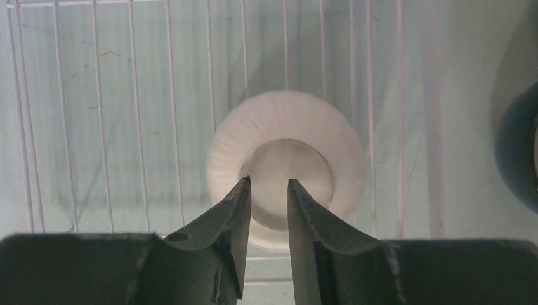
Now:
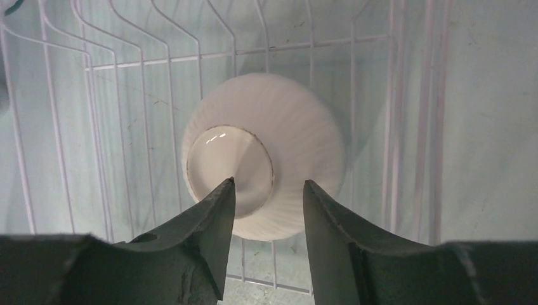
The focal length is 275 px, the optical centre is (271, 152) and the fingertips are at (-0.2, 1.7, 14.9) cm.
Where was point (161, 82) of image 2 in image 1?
[111, 30]
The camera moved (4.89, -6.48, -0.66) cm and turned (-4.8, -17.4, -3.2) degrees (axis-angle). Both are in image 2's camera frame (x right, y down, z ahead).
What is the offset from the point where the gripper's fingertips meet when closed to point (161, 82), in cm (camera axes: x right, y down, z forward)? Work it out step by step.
Same point in image 1: (111, 30)
Lens distortion: small
With the camera's turn undone = (111, 30) rotated by (4.8, 17.4, 3.2) degrees = (211, 11)
Disparity in y = 11 - 82 = -71 px
Pixels from centre = 11 - 152 = -141 px
Depth = (focal length · move down - pixels from centre · move ahead) / disparity = (275 · (-6.48) - (-141) · (-0.66)) / (-71) = (-1782 - 93.06) / (-71) = -1875.06 / (-71) = 26.4 cm
Right of the camera = (x - centre x) · depth / focal length = (161 - 271) · 26.4 / 275 = -10.6 cm
Down from the camera = (y - centre y) · depth / focal length = (82 - 152) · 26.4 / 275 = -6.7 cm
From the fingertips = (right, down, depth) - fingertips = (-10.6, -6.7, 26.4) - (-0.2, 1.7, 14.9) = (-10.4, -8.4, 11.5) cm
Is that point where the fingertips would close? no
